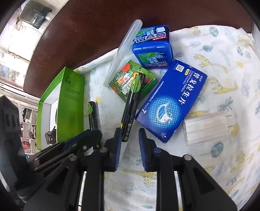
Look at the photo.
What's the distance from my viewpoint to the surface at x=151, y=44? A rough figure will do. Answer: 11 cm
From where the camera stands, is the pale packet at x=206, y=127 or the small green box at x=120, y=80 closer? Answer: The pale packet
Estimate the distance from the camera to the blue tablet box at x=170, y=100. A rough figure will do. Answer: 12 cm
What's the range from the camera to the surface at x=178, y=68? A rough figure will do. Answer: 12 cm
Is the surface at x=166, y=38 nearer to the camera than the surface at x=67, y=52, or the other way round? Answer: The surface at x=166, y=38
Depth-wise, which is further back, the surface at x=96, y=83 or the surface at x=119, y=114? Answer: The surface at x=96, y=83
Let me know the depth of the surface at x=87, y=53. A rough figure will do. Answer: 20 cm
